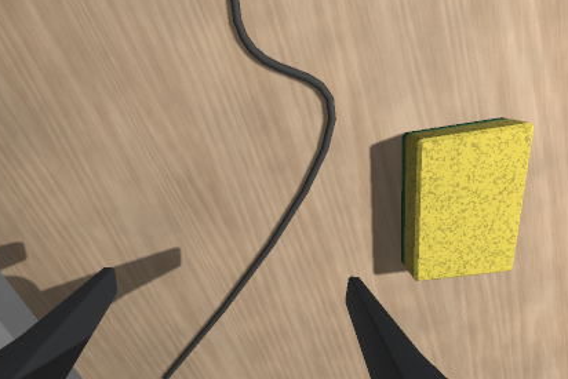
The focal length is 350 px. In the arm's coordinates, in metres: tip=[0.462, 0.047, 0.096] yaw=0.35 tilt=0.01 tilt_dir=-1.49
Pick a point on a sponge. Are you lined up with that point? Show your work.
Sponge: at (462, 197)
Going straight down, the gripper lands at: (243, 200)
Offset right in the picture ≈ 0.132 m
Offset up in the picture ≈ 0.016 m
Picture right, in the arm's axes = (cos(yaw), sin(yaw)) = (cos(0.35), sin(0.35)) = (0.939, 0.343)
Picture up, in the arm's axes = (-sin(yaw), cos(yaw)) = (-0.343, 0.939)
Move = offset right × picture right + offset up × picture up = 0.132 × (0.939, 0.343) + 0.016 × (-0.343, 0.939) = (0.118, 0.060) m
Target = tip + move = (0.462, 0.047) + (0.118, 0.060) = (0.580, 0.107) m
Distance to move = √(0.118² + 0.060²) = 0.132 m
Lined up (within 0.02 m)? 0.132 ≥ 0.02, so no
